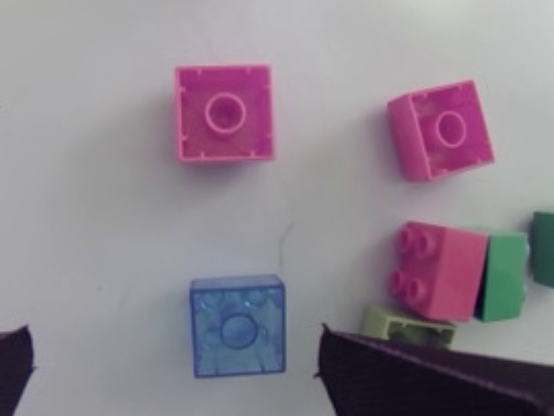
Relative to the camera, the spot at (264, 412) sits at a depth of 176 millimeters.
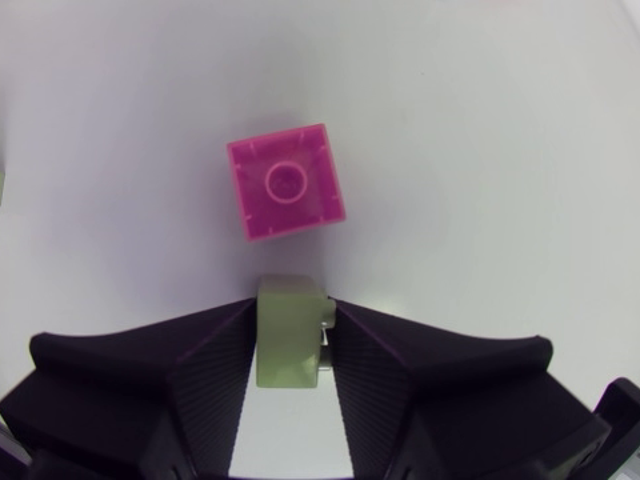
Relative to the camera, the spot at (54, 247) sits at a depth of 100 millimeters.
